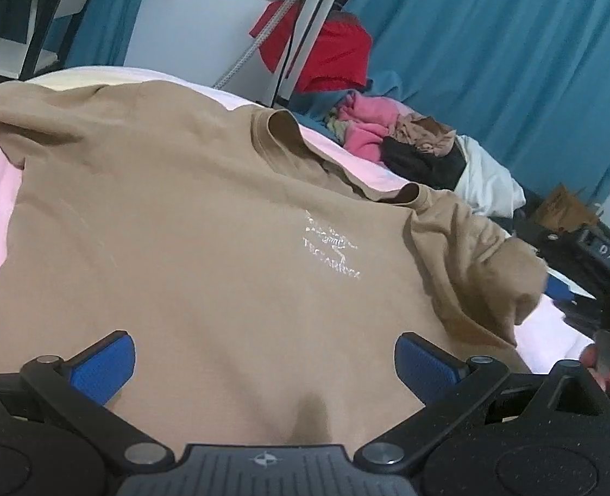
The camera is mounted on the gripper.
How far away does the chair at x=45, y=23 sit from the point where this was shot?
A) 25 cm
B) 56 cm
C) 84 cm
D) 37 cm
C)

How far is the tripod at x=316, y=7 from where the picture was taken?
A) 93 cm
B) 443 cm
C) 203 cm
A)

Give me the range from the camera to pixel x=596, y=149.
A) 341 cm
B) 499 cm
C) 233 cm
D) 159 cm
D)

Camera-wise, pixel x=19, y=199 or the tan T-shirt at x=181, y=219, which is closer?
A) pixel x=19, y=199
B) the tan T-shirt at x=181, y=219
A)

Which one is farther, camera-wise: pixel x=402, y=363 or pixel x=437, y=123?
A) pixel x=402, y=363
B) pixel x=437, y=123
B)

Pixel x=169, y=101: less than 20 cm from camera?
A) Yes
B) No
B)

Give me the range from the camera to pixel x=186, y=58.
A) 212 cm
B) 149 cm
B)

